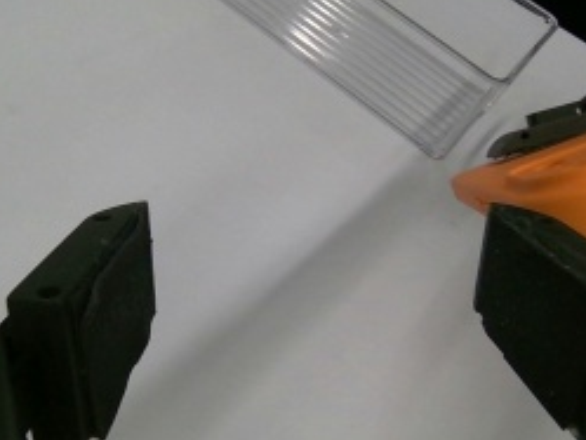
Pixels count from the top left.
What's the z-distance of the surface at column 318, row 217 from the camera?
30.4 centimetres
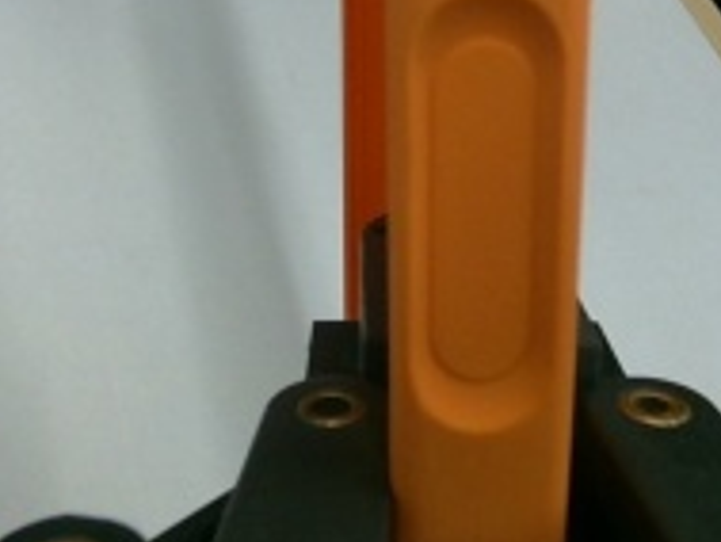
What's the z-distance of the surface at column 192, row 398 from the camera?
19.3 centimetres
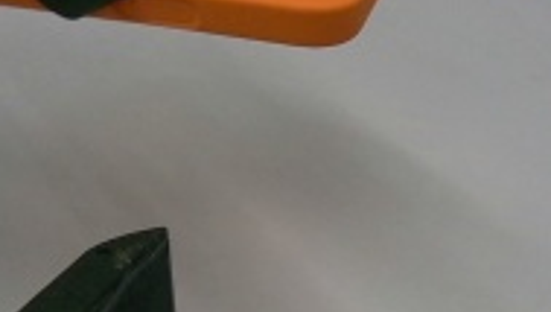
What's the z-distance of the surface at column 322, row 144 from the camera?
31.8 centimetres
